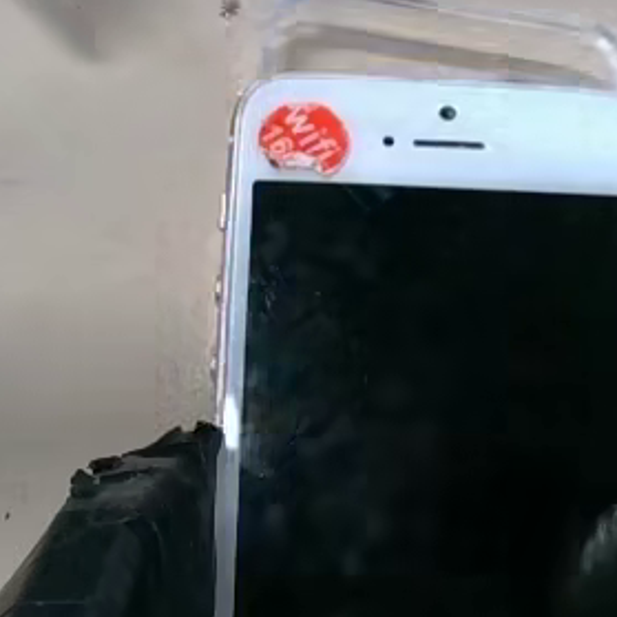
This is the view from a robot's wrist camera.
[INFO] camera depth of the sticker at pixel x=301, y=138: 4.4 inches
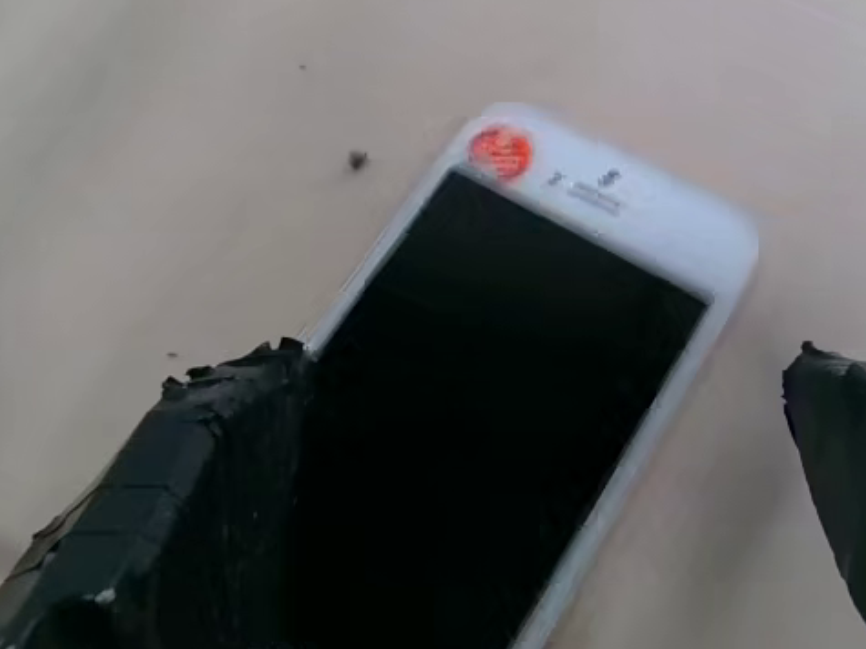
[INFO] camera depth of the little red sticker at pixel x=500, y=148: 5.0 inches
